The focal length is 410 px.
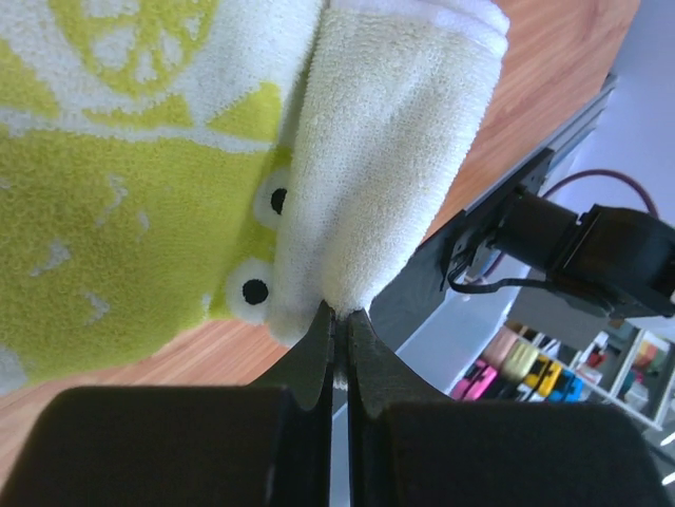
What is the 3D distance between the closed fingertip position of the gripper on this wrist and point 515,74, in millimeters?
231

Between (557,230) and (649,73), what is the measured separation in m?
0.33

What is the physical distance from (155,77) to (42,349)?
0.08m

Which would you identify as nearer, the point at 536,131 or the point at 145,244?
the point at 145,244

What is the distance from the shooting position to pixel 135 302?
4.81 inches

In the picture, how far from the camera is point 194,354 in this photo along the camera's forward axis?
174mm

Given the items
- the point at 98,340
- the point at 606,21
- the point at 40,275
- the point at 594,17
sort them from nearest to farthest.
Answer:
the point at 40,275, the point at 98,340, the point at 594,17, the point at 606,21

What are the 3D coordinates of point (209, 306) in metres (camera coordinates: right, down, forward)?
(-0.049, 0.018, 0.148)

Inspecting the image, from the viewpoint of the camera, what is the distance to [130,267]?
0.378 feet

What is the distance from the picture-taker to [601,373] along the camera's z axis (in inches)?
158.12

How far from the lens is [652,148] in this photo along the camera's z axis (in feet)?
1.81

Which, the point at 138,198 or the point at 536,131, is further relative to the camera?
the point at 536,131

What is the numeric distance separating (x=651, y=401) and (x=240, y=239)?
15.986 ft

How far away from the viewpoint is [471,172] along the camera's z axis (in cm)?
31.4

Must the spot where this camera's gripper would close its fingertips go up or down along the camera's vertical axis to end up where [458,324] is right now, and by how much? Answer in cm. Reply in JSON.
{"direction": "down", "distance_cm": 7.0}

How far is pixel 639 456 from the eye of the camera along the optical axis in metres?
0.03

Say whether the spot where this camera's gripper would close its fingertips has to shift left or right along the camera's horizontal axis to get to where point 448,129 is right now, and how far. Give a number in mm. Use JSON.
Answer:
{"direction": "right", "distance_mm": 32}

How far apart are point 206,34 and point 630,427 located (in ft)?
0.35

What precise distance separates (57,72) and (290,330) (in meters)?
0.10

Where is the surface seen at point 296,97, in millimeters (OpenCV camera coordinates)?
(-15, -49, 126)

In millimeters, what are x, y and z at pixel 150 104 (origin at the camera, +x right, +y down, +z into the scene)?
(-46, -36, 96)

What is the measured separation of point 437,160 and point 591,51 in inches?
15.11

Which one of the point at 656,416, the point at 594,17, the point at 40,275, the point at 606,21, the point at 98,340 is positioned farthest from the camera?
the point at 656,416

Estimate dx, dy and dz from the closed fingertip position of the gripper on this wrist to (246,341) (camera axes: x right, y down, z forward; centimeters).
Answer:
(-4.6, 2.1, 5.0)

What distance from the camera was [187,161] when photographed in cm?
11.1

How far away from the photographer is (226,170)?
0.398ft

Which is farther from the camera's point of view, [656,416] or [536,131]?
[656,416]
